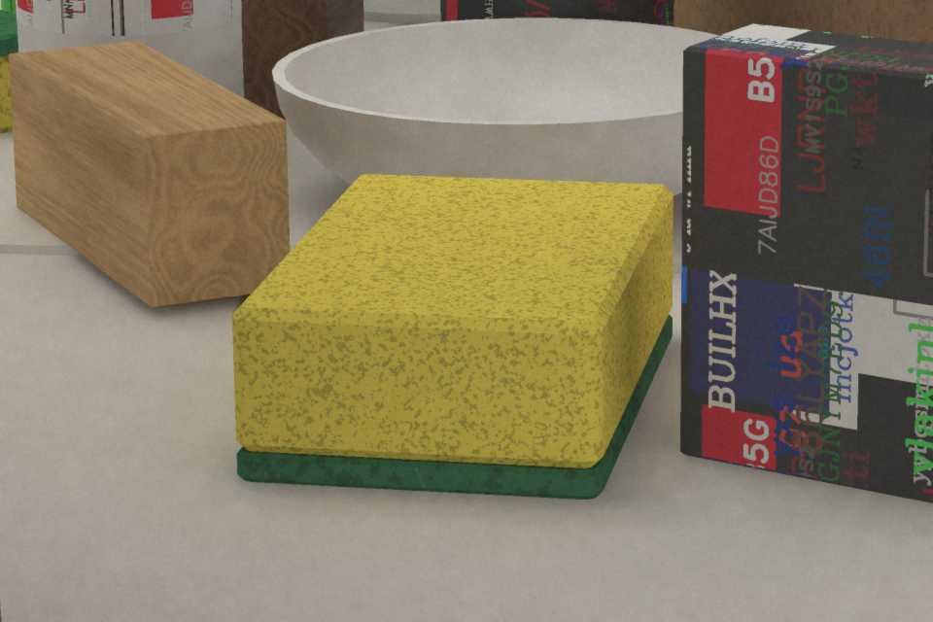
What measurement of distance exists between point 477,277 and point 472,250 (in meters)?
0.02

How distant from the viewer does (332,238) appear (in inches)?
26.26

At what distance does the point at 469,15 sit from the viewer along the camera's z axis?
2.924 feet

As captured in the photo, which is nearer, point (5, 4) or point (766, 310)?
point (766, 310)

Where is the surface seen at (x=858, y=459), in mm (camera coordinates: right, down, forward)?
(75, 28, 617)

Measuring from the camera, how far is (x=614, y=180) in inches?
30.34

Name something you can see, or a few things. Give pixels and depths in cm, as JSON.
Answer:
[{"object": "block", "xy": [150, 170], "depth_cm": 72.8}]

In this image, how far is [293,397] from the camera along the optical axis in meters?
0.62

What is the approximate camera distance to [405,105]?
33.99 inches

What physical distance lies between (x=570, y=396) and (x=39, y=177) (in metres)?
0.24

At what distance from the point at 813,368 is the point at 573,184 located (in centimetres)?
10.8

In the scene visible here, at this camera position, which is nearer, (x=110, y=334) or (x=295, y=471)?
(x=295, y=471)

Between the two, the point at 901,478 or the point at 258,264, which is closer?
the point at 901,478

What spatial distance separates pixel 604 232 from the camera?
26.33 inches

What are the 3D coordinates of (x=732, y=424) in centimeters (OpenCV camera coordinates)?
(5.2, 2.2, 63.1)

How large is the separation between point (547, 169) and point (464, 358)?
6.26 inches

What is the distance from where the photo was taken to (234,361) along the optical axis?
0.62m

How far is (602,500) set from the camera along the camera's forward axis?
2.020 ft
